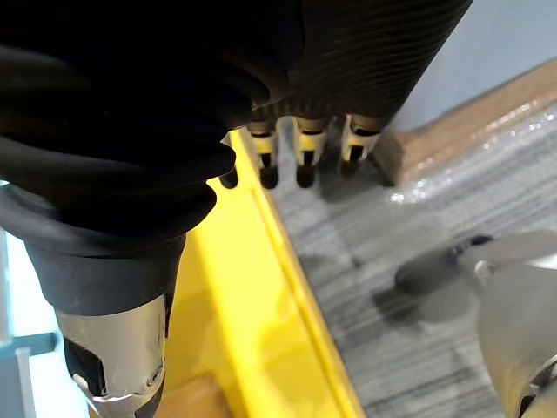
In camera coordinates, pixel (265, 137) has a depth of 13.0cm.
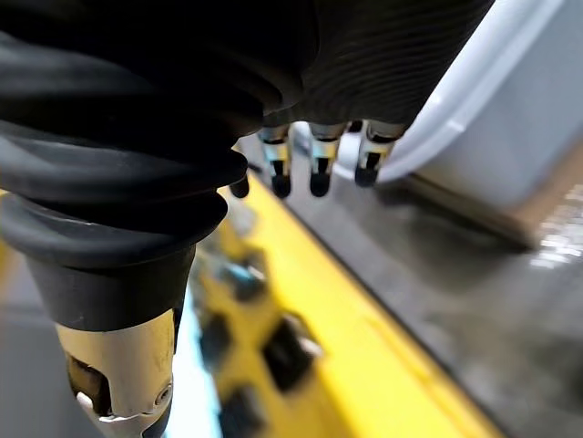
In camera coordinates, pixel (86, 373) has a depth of 6.3cm.
